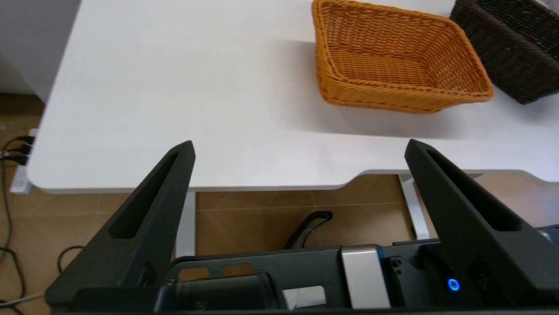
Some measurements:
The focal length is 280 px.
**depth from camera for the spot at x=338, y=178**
About 0.419 m.

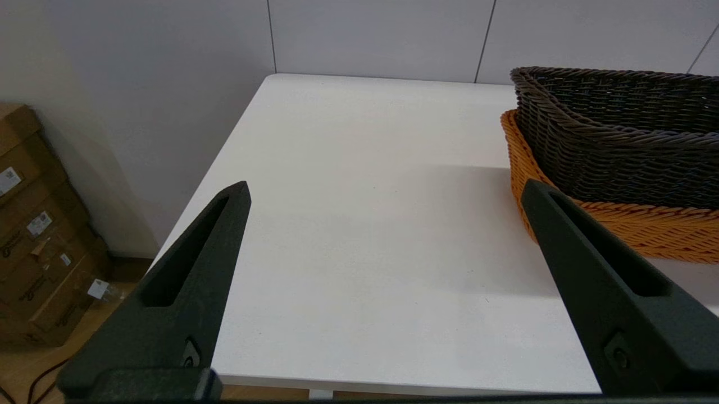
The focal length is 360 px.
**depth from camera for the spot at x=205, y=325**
About 0.079 m.

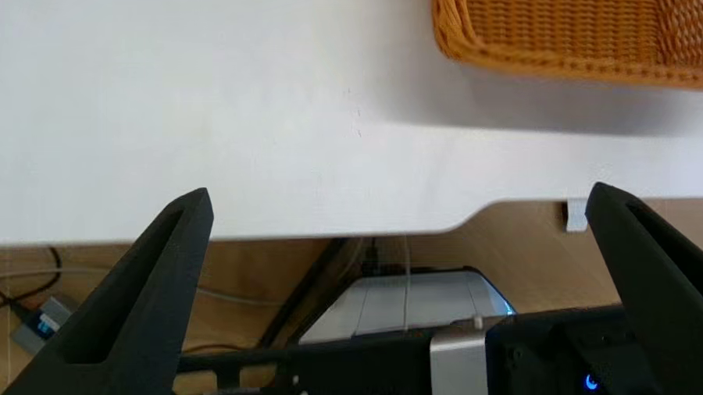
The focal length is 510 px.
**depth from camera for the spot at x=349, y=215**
About 0.396 m.

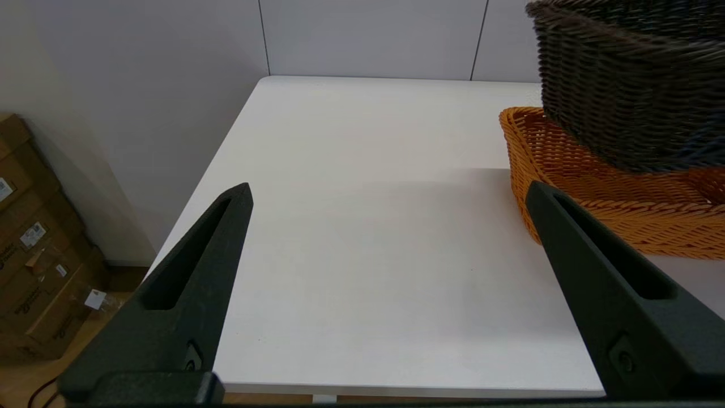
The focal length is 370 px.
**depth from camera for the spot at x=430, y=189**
About 0.462 m.

